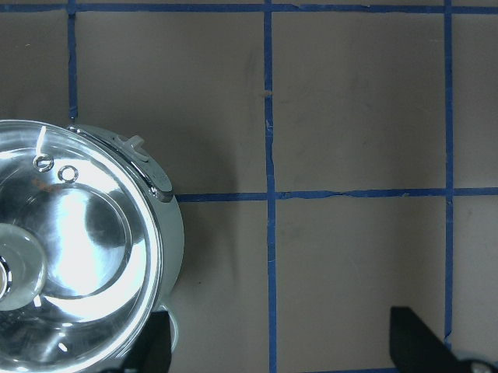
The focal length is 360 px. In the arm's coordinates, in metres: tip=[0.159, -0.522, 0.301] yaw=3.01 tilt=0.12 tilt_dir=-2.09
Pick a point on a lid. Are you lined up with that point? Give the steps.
Lid: at (78, 234)
Spot straight below the gripper: (250, 237)
Error right in the image ≈ -0.197 m
Error up in the image ≈ 0.012 m
Image right, in the arm's axes = (cos(yaw), sin(yaw)) = (cos(3.01), sin(3.01)) = (-0.991, 0.131)
Image up, in the arm's axes = (-sin(yaw), cos(yaw)) = (-0.131, -0.991)
Move = error right × image right + error up × image up = -0.197 × (-0.991, 0.131) + 0.012 × (-0.131, -0.991) = (0.194, -0.038) m
Goal = tip + move = (0.159, -0.522) + (0.194, -0.038) = (0.353, -0.560) m
Distance to move = √(0.194² + (-0.038)²) = 0.198 m
Lined up (within 0.02 m)? 0.198 ≥ 0.02, so no
